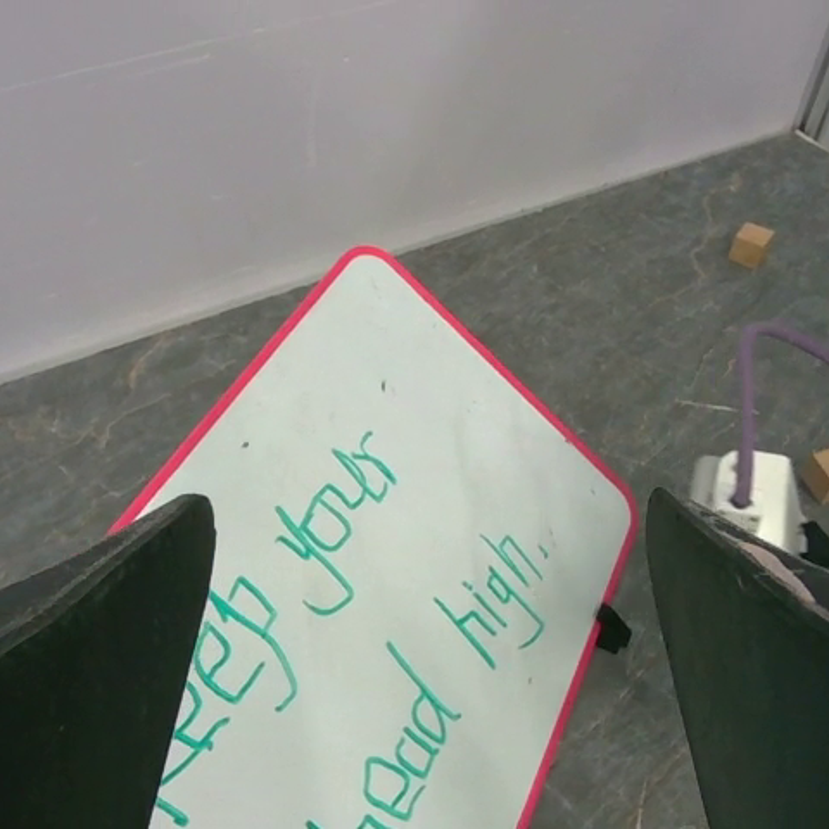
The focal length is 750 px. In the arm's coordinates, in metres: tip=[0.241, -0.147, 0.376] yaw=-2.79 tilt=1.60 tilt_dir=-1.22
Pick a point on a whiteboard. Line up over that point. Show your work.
Whiteboard: at (427, 522)
Going straight down, the gripper lands: below the image
Offset right in the image ≈ -0.012 m
Offset up in the image ≈ 0.155 m
Image right, in the arm's axes = (cos(yaw), sin(yaw)) = (cos(-2.79), sin(-2.79)) = (-0.939, -0.344)
Image up, in the arm's axes = (-sin(yaw), cos(yaw)) = (0.344, -0.939)
Move = offset right · image right + offset up · image up = -0.012 · (-0.939, -0.344) + 0.155 · (0.344, -0.939) = (0.065, -0.141) m
Goal = tip + move = (0.241, -0.147) + (0.065, -0.141) = (0.306, -0.288) m
Distance to move = √(0.065² + (-0.141)²) = 0.155 m
Lined up before the move (within 0.02 m)? 0.155 ≥ 0.02, so no
